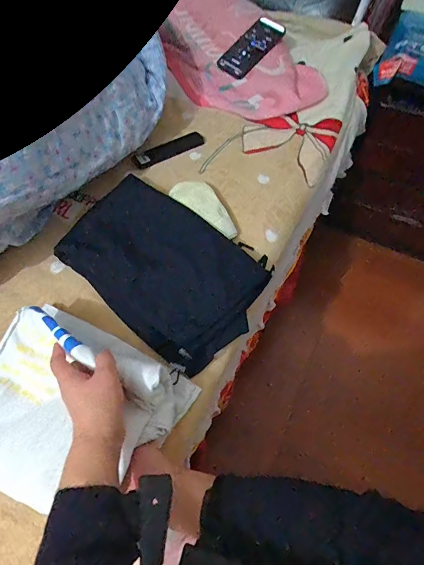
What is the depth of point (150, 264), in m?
0.560
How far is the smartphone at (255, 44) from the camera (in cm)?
81.6
